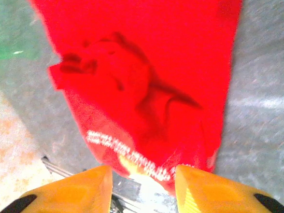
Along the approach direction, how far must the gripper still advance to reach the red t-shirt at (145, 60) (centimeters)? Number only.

9.7

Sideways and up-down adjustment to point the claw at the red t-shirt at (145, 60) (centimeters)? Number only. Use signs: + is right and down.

[+0.2, -3.3]

